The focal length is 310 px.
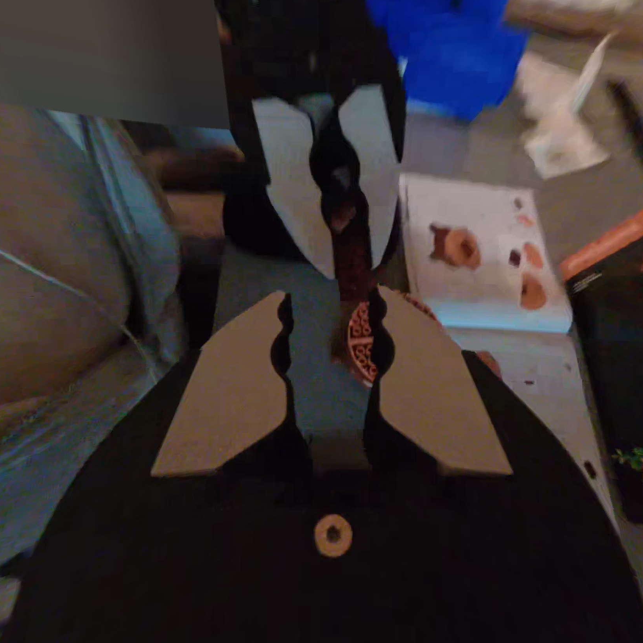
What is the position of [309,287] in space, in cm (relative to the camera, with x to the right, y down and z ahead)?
(-1.2, -3.4, 31.4)

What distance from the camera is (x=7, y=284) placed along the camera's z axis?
13.8cm

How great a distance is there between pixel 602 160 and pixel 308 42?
488 mm

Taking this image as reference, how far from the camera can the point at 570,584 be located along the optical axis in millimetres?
46

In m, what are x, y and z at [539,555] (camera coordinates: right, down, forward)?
(0.035, 0.037, 0.049)

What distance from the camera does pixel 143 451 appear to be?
0.068 metres

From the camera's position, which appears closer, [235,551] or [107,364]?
[235,551]

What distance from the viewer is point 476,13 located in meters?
0.455

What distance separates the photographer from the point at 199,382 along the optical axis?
0.272 feet

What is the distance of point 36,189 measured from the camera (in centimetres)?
14.9

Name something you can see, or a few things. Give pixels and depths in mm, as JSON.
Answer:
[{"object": "plate", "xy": [360, 345], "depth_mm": 242}, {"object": "brown brick", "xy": [354, 264], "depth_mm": 163}]

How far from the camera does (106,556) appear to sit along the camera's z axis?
2.06 inches

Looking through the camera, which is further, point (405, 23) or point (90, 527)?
point (405, 23)

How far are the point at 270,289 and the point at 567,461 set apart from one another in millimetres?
273

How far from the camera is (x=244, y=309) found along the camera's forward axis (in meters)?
0.299

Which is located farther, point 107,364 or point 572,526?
point 107,364

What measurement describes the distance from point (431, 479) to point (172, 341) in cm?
25.3

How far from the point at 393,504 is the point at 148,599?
0.039 m
